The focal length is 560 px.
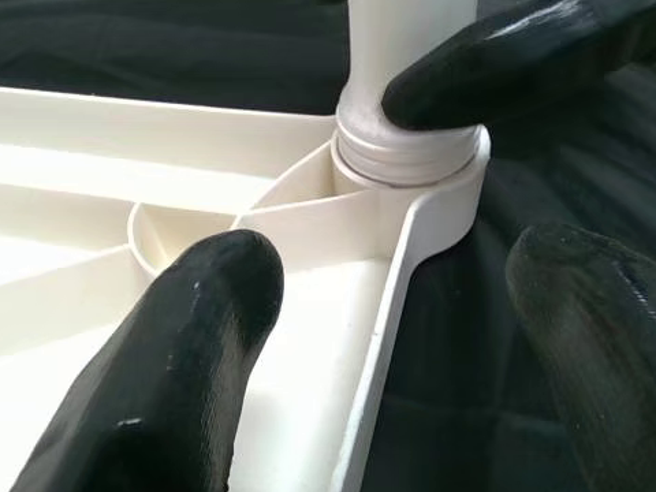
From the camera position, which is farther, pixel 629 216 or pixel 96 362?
pixel 629 216

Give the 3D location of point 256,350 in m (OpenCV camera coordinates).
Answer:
(-0.012, 0.017, 0.092)

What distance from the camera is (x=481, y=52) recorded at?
12.6 cm

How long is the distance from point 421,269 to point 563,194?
2.62 inches

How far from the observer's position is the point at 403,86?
142 mm

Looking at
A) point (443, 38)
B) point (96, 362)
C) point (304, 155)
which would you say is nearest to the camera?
point (96, 362)

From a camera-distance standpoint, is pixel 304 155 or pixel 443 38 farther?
pixel 304 155

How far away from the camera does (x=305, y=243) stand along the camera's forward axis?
181 mm

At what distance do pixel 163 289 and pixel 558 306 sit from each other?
5.6 centimetres

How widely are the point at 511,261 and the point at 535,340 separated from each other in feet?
0.06

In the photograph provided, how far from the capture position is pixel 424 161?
16.4 cm

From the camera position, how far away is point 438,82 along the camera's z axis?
0.13 metres

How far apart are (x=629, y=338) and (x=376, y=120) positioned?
113mm

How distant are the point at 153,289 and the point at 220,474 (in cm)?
2.6

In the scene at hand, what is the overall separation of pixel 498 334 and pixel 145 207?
0.424ft

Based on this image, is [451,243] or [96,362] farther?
[451,243]

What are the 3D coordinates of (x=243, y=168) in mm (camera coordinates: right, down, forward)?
(-33, -31, 217)

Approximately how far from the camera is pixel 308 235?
179 mm

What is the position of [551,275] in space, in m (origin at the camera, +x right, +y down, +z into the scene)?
(0.034, 0.004, 0.082)

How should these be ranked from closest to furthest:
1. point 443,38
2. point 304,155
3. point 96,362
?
point 96,362 < point 443,38 < point 304,155

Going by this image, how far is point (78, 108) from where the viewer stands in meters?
0.22

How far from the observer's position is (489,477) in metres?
0.14

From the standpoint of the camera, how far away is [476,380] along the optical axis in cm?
16.1
